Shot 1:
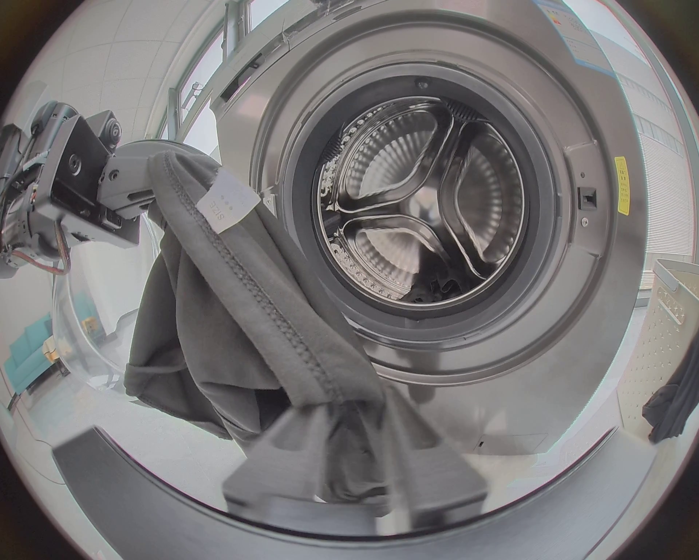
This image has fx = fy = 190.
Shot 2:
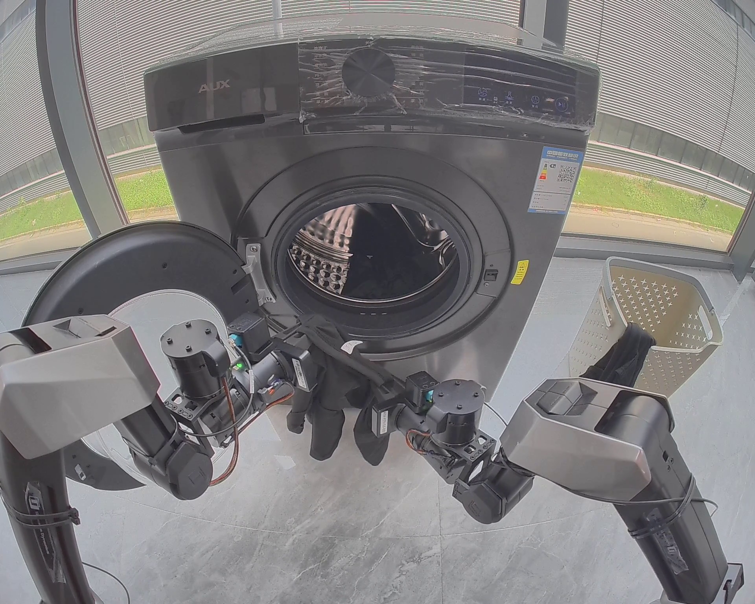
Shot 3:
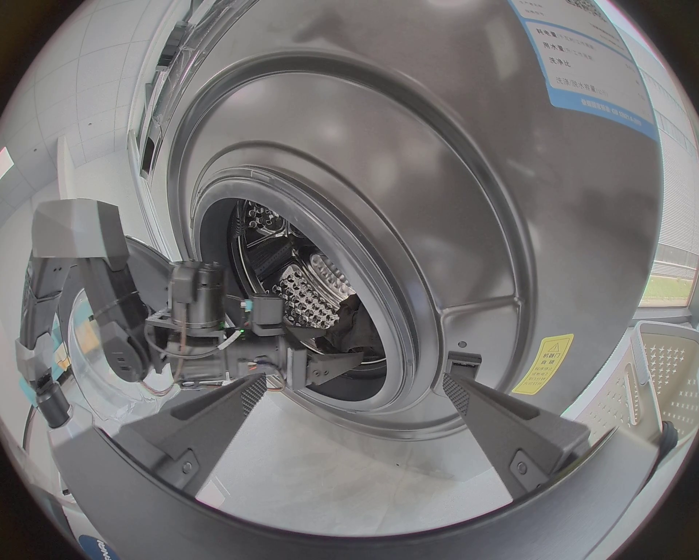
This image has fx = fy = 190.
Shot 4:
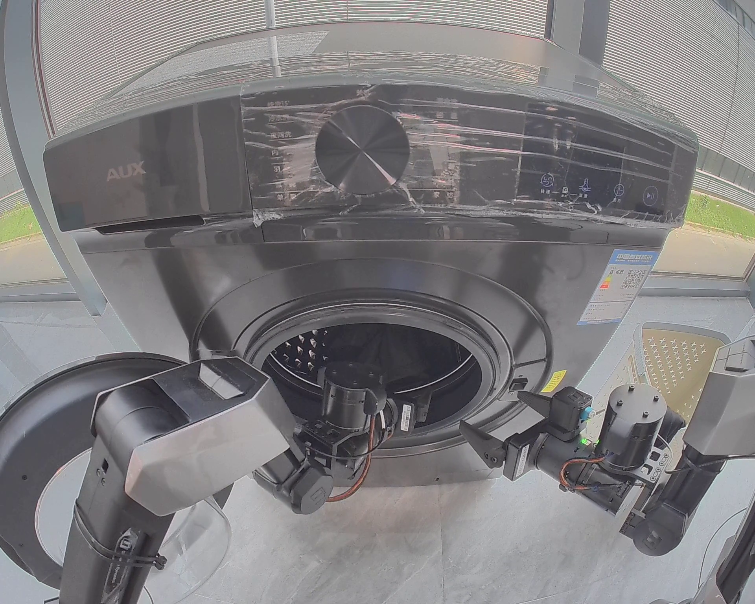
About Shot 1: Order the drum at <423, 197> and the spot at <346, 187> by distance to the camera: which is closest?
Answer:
the drum at <423, 197>
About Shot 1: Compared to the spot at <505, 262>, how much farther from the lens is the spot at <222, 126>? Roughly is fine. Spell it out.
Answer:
forty millimetres
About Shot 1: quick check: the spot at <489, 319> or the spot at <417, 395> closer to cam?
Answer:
the spot at <489, 319>
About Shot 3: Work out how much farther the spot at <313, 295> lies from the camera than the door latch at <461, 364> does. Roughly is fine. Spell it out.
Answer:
four hundred fifty millimetres
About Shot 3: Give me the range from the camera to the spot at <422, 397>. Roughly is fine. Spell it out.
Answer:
one hundred forty-one millimetres
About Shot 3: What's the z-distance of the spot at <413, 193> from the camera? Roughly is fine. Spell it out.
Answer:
seventy millimetres
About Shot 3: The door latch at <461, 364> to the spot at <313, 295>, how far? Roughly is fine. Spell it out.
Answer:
four hundred eighty-four millimetres
